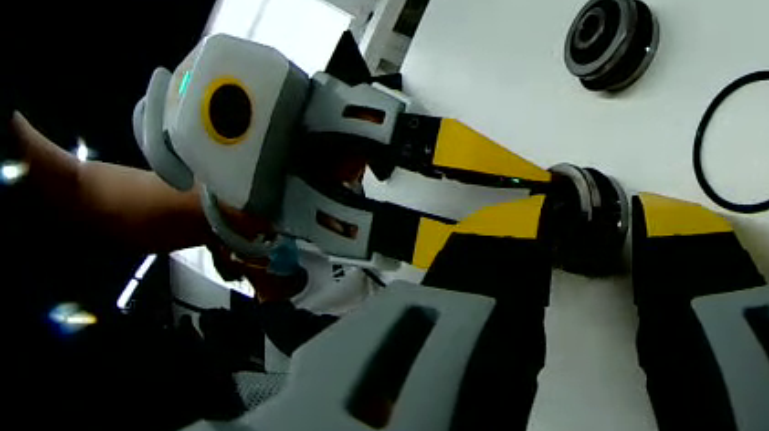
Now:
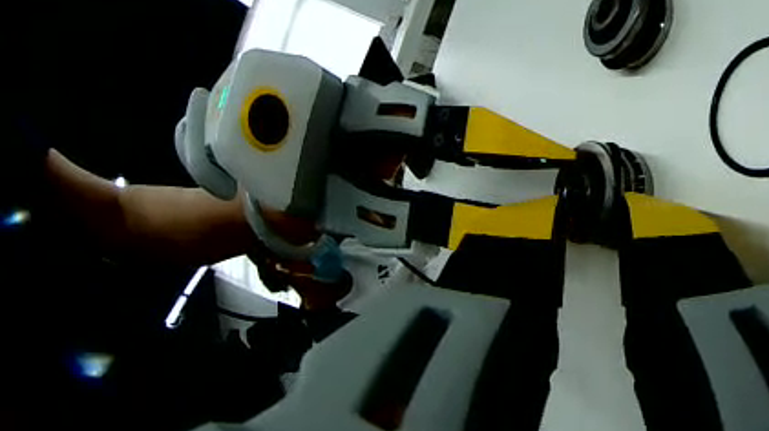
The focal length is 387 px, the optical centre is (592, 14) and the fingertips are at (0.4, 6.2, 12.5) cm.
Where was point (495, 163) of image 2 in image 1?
[464, 178]
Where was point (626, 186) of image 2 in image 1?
[604, 210]
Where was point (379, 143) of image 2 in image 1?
[342, 146]
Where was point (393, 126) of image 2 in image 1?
[359, 131]
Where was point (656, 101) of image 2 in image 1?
[637, 127]
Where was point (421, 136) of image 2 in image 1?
[388, 143]
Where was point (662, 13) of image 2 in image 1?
[648, 37]
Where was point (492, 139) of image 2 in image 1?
[462, 154]
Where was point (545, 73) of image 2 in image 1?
[518, 89]
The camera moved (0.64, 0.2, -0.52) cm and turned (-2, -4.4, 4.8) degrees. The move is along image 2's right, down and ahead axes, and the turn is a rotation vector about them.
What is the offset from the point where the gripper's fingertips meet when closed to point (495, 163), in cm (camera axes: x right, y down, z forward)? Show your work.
Same point in image 1: (464, 178)
Lens distortion: too large to triangulate
Estimated depth ≈ 15.0 cm
Right of the camera ≈ -4.0 cm
Down from the camera ≈ 6.2 cm
From the fingertips = (right, down, depth) − fingertips = (-4.0, 6.2, 15.0) − (0.4, 6.2, 12.5) = (-4.4, 0.0, 2.5) cm
Between the fingers? no
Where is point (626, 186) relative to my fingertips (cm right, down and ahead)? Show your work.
Same point in image 1: (604, 210)
Lens distortion: large, but it mostly cancels out here
With the camera's turn undone = (604, 210) rotated by (2, 4.4, -4.8) degrees = (649, 192)
Parallax in x = 649 − 626 = 23 px
Pixels from centre = 649 − 592 = 57 px
Depth = (focal length × move right − pixels from centre × move ahead) / parallax = (387 × 0.64 − 57 × (-0.52)) / 23 = (247.68 − (-29.64)) / 23 = 277.32 / 23 = 12.1 cm
Right of the camera ≈ 1.2 cm
Down from the camera ≈ 5.8 cm
From the fingertips = (right, down, depth) − fingertips = (1.2, 5.8, 12.1) − (0.4, 6.2, 12.5) = (0.8, -0.4, -0.4) cm
Between the fingers? yes
